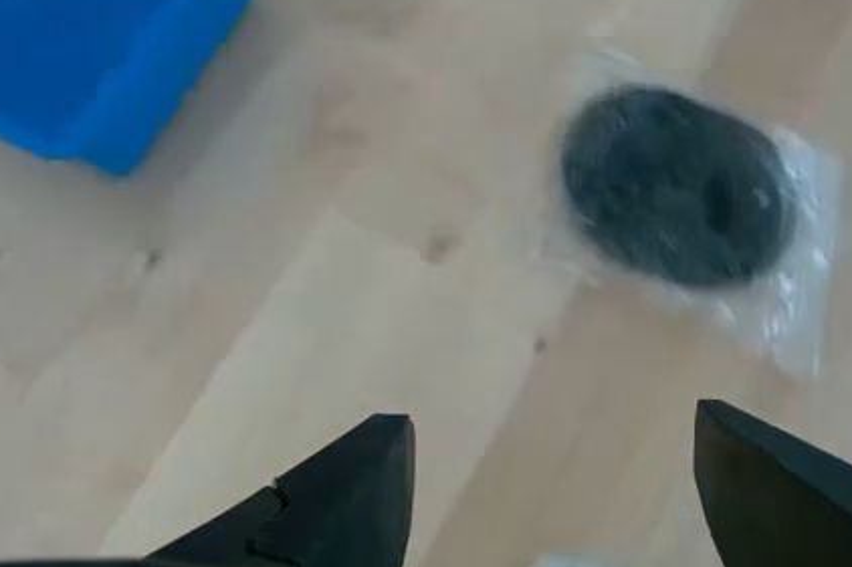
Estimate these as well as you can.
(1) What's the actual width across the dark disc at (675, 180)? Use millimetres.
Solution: 98 mm
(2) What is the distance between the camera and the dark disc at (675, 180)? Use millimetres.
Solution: 257 mm
